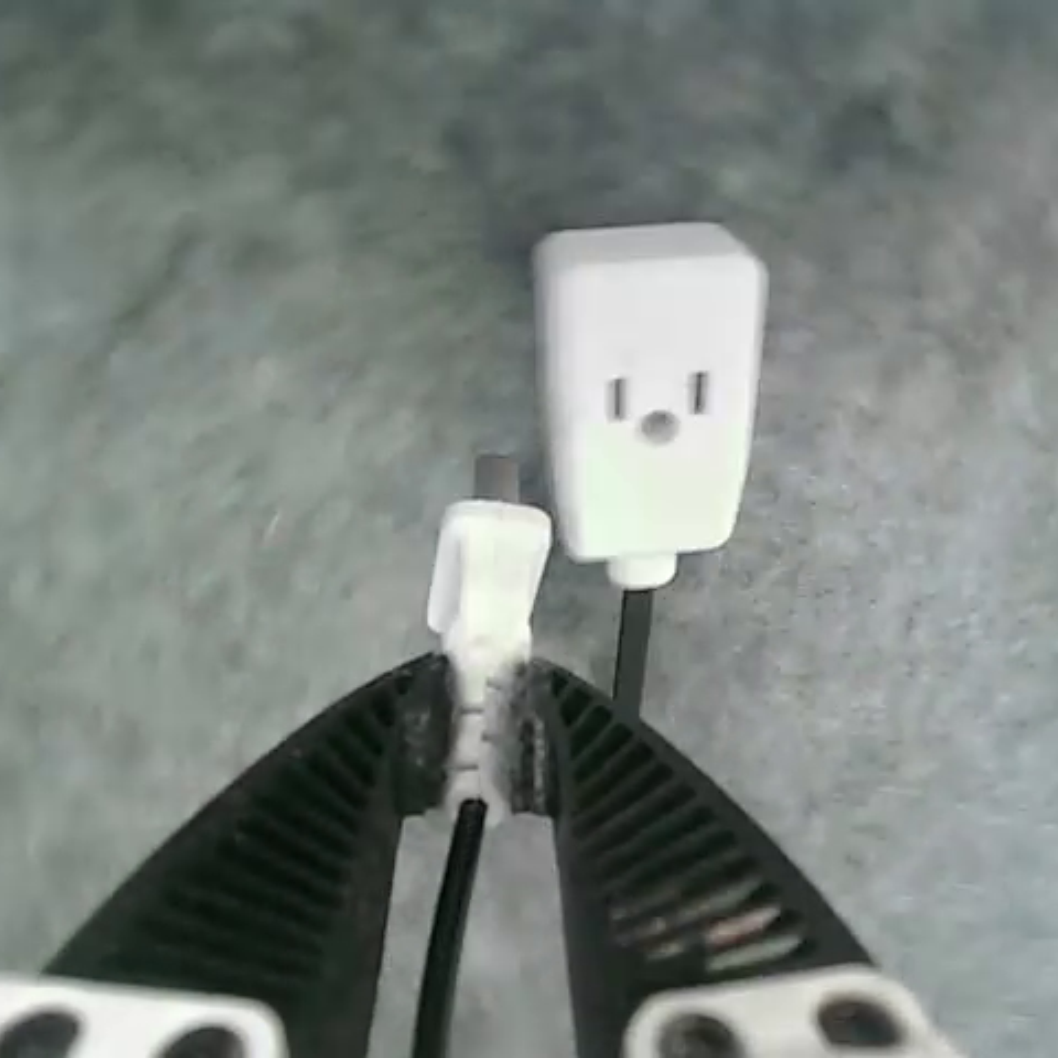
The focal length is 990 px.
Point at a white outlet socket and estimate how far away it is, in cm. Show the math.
Pixel: (649, 395)
Endpoints: (648, 227), (659, 559)
Span in the image = sqrt((659 - 648)^2 + (559 - 227)^2) = 332 px
Physical span ≈ 5.2 cm
Depth = focal length * physical span / span in the image = 990 * 5.2 / 332 = 15.5 cm
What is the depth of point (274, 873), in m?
0.092
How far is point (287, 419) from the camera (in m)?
0.161
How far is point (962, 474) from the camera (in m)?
0.196
